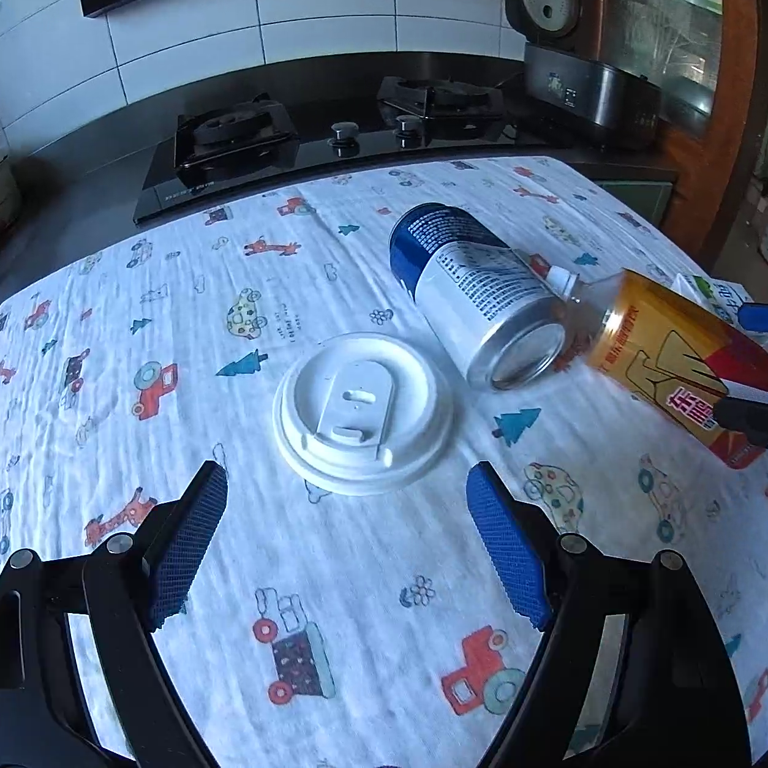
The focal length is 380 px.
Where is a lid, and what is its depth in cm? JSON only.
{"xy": [362, 412], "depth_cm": 17.4}
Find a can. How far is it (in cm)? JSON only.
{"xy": [492, 313], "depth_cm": 15.4}
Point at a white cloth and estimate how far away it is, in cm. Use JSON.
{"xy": [393, 578], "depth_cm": 14.1}
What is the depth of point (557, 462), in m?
0.17
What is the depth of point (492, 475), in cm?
10.4
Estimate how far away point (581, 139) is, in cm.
56.1
